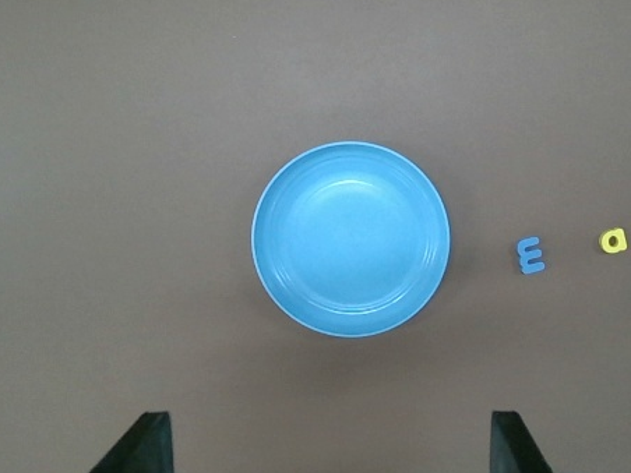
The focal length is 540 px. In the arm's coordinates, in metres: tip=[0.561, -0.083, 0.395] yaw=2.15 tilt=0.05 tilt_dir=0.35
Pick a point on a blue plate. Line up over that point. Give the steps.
Blue plate: pixel (352, 226)
Spot straight below the gripper: (362, 226)
Offset right in the image ~ -0.010 m
Offset up in the image ~ -0.001 m
Image right, in the arm's axes = (cos(yaw), sin(yaw)) = (cos(2.15), sin(2.15)) = (-0.547, 0.837)
Image up, in the arm's axes = (-sin(yaw), cos(yaw)) = (-0.837, -0.547)
Move = offset right * image right + offset up * image up = -0.010 * (-0.547, 0.837) + (-0.001) * (-0.837, -0.547) = (0.006, -0.008) m
Goal = tip + move = (0.561, -0.083) + (0.006, -0.008) = (0.567, -0.091) m
Length of the move = sqrt(0.006**2 + (-0.008)**2) = 0.010 m
Lined up already (within 0.02 m)? 0.010 < 0.02, so yes
